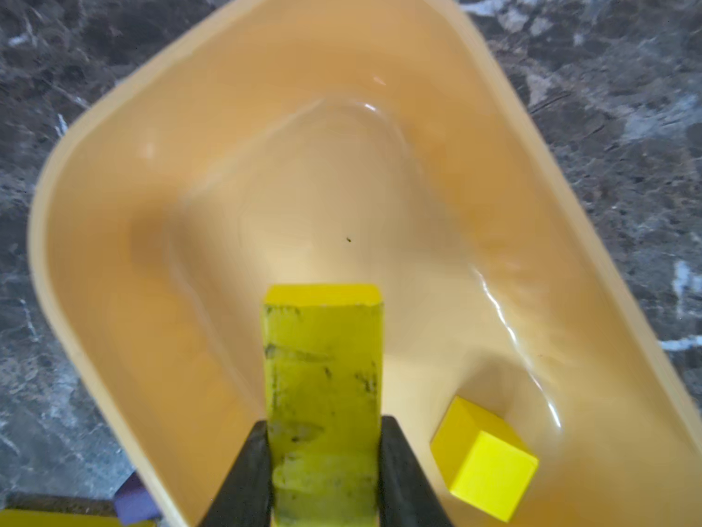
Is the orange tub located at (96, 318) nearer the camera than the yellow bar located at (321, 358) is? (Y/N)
N
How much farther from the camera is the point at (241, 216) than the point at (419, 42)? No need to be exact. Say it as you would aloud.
five centimetres
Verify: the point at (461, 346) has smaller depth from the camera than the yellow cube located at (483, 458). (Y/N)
N
